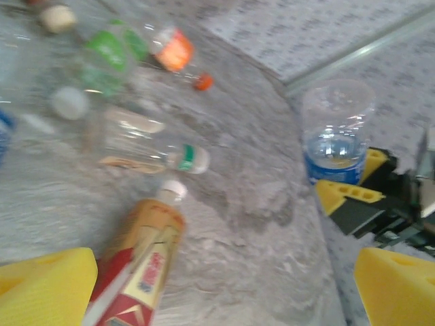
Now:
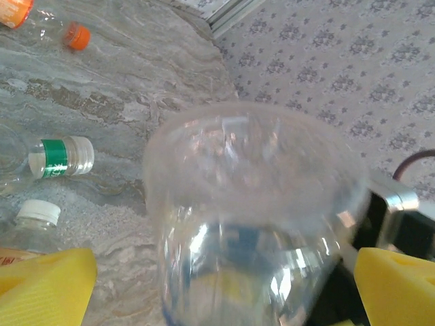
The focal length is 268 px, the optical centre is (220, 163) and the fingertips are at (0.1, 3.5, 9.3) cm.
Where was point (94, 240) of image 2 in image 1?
[191, 225]
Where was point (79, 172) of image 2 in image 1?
[195, 172]
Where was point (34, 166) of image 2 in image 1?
[172, 159]
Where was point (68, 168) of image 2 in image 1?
[191, 166]
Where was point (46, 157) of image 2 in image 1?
[184, 154]
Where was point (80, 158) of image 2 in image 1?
[199, 162]
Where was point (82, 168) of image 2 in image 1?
[197, 169]
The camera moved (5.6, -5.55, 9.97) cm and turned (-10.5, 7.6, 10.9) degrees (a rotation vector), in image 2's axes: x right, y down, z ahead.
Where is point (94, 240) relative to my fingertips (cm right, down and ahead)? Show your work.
Match in image 1: (191, 225)
Lens distortion: small
With the camera's turn undone = (191, 225) rotated by (10.5, -7.6, -10.9) degrees = (163, 183)
Disparity in x = 163 - 94 = 69 px
Pixels from centre = 163 - 220 = -57 px
Depth = (focal length * move right - pixels from centre * move ahead) / disparity = (268 * 5.6 - (-57) * 9.97) / 69 = (1500.8 - (-568.29)) / 69 = 2069.09 / 69 = 30.0 cm
Right of the camera ≈ -14.3 cm
Down from the camera ≈ 8.8 cm
Offset = (right, down, depth) - fingertips = (-14.3, 8.8, 30.0) - (0.1, 3.5, 9.3) = (-14.4, 5.3, 20.7) cm
Between the fingers? no
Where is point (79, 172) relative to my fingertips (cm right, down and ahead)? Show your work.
Match in image 1: (195, 172)
Lens distortion: small
With the camera's turn undone = (195, 172) rotated by (10.5, -7.6, -10.9) degrees = (156, 131)
Disparity in x = 156 - 79 = 77 px
Pixels from centre = 156 - 220 = -64 px
Depth = (focal length * move right - pixels from centre * move ahead) / disparity = (268 * 5.6 - (-64) * 9.97) / 77 = (1500.8 - (-638.08)) / 77 = 2138.88 / 77 = 27.8 cm
Right of the camera ≈ -14.8 cm
Down from the camera ≈ 1.0 cm
Offset = (right, down, depth) - fingertips = (-14.8, 1.0, 27.8) - (0.1, 3.5, 9.3) = (-14.9, -2.5, 18.5) cm
Between the fingers? no
